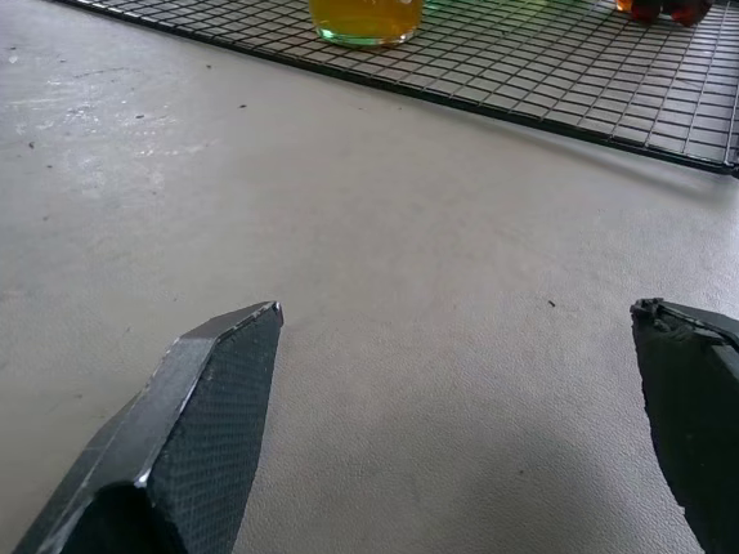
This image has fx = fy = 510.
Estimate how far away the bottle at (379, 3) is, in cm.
25.0
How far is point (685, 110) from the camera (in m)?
0.22
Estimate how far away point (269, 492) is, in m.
0.10
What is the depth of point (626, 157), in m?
0.19
